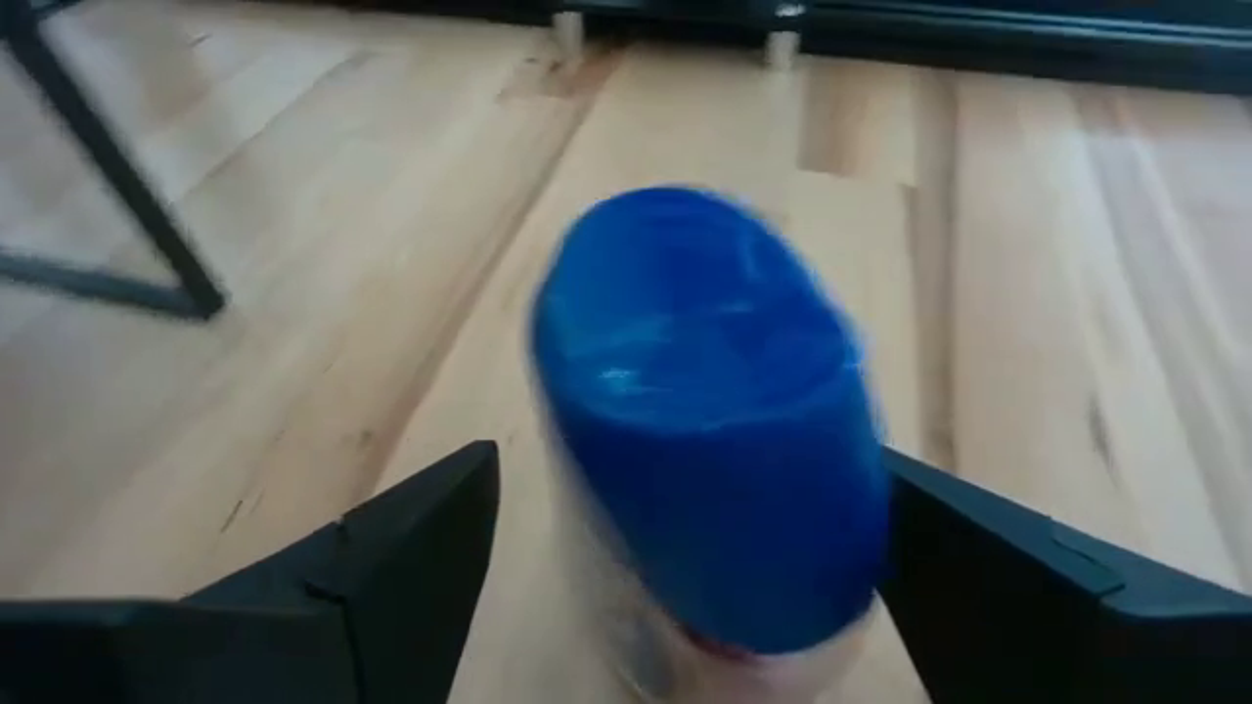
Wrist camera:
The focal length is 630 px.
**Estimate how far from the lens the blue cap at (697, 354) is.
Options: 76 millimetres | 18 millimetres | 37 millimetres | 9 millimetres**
76 millimetres

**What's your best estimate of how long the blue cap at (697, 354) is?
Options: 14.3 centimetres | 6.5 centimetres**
6.5 centimetres

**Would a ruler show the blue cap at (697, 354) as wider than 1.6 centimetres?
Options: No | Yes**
Yes

